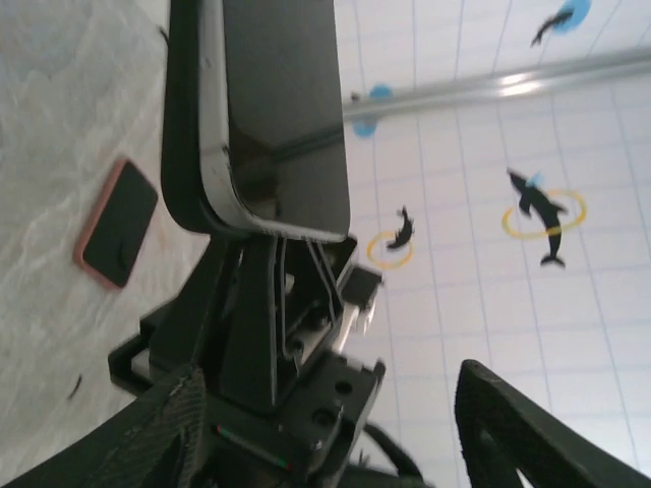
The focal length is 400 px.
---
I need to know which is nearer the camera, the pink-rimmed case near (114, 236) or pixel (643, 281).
the pink-rimmed case near (114, 236)

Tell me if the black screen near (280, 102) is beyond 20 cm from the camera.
no

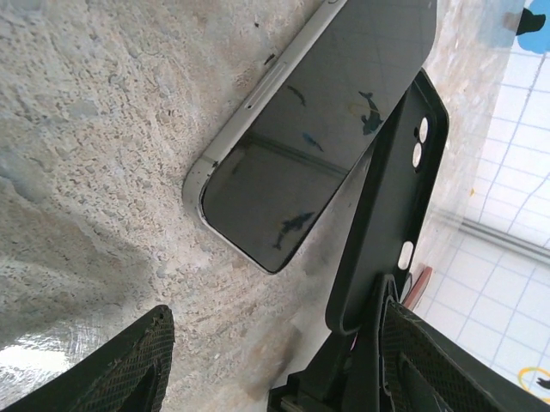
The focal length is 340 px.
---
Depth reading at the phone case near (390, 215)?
about 20.3 cm

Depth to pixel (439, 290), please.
about 91.4 cm

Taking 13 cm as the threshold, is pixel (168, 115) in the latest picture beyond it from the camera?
no

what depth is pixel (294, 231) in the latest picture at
about 13.9 cm

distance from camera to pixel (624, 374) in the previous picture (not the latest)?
about 59.3 cm

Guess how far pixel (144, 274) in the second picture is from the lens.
about 9.7 cm

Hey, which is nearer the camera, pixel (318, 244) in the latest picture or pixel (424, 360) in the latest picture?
pixel (424, 360) in the latest picture

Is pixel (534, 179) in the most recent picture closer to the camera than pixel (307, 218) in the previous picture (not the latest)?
no

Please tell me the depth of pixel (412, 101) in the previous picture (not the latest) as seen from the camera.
about 76.1 cm

